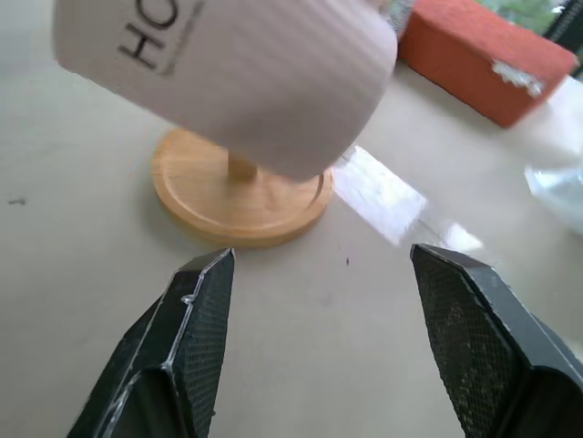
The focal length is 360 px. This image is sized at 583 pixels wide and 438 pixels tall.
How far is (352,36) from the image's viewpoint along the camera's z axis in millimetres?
120

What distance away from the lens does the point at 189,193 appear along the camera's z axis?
232mm

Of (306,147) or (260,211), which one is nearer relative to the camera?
(306,147)

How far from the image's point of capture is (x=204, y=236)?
0.719 ft

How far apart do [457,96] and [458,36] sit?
57 millimetres

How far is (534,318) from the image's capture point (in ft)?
0.207

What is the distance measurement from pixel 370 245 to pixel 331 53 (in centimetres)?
15.0

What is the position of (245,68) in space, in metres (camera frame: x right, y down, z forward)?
(-0.013, -0.047, 0.112)

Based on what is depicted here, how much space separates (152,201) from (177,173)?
0.024m

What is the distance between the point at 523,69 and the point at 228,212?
0.301 meters

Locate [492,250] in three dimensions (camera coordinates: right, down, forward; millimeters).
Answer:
(148, 23, 257)

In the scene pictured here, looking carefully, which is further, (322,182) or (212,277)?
(322,182)

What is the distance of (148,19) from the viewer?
0.333 feet

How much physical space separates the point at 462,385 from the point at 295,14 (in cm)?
10.7

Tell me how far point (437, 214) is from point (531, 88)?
0.549 ft

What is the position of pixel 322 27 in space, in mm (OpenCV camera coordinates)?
(11, -61, 114)

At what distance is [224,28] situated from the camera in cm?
10.5

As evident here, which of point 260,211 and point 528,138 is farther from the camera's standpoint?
point 528,138

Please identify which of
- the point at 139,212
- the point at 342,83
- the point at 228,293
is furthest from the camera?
the point at 139,212

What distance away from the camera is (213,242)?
0.222 metres

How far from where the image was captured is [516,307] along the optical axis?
6.5 cm

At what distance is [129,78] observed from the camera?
115 millimetres

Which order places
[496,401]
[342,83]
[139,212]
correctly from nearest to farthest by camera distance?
[496,401] → [342,83] → [139,212]
